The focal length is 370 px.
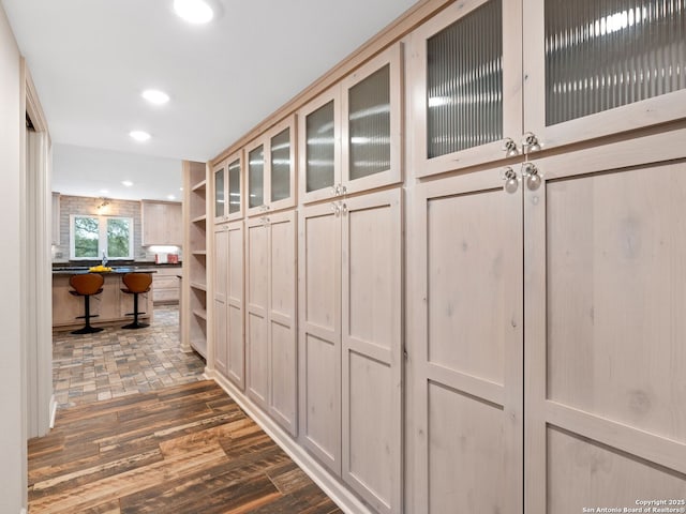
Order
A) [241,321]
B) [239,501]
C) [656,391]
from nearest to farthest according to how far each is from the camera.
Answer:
[656,391]
[239,501]
[241,321]

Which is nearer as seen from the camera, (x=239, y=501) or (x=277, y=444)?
(x=239, y=501)

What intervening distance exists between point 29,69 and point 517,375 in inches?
105

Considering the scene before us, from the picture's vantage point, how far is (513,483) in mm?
1126

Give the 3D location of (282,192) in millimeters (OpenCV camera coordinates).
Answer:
(-409, -438, 2477)

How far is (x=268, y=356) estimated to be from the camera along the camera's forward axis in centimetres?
263

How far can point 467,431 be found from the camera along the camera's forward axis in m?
1.28

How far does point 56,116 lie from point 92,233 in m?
7.17

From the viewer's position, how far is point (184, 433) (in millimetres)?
2631

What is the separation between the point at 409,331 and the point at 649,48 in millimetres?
1120

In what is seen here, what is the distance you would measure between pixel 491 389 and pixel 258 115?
225 centimetres

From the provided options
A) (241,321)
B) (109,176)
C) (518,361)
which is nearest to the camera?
(518,361)

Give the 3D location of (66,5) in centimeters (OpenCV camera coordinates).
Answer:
(-107, -98, 142)

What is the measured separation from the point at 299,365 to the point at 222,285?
1539 millimetres

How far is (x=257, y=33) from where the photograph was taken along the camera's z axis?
5.24 feet

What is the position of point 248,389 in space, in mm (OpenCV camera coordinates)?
(-775, 1081, 2996)

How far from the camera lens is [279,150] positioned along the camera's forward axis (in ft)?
8.28

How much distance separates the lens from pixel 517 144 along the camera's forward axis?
112cm

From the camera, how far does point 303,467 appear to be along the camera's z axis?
221 centimetres

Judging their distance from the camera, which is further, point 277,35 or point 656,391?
point 277,35

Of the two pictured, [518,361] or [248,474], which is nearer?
[518,361]

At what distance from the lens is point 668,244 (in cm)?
84

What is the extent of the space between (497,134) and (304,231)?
126 cm
